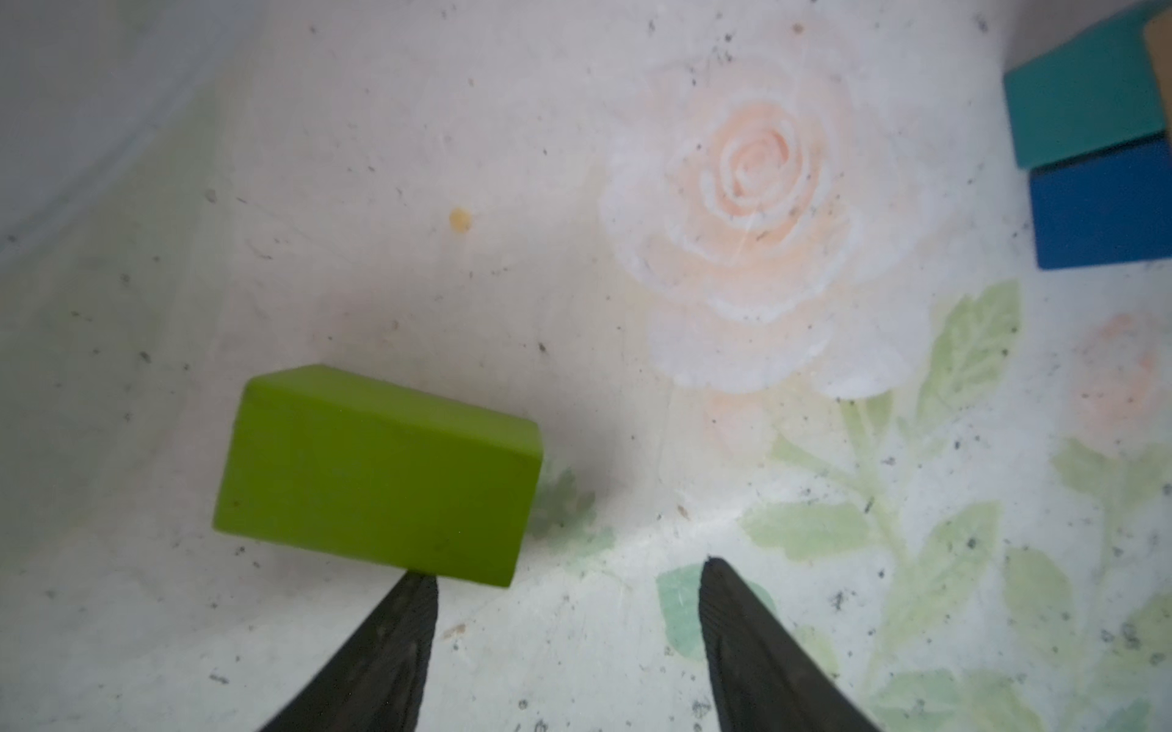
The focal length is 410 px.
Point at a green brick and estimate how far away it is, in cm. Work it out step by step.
Pixel: (376, 471)
Edge pixels: (232, 439), (529, 506)
Size in the image = √((529 - 232)² + (506 - 439)²) = 304 px
Actual size ≈ 6.0 cm
Distance from the camera = focal length · actual size / size in the image = 410 · 6.0 / 304 = 8.1 cm
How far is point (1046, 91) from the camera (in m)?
0.123
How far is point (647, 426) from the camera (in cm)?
12.2
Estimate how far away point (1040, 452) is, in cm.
14.2
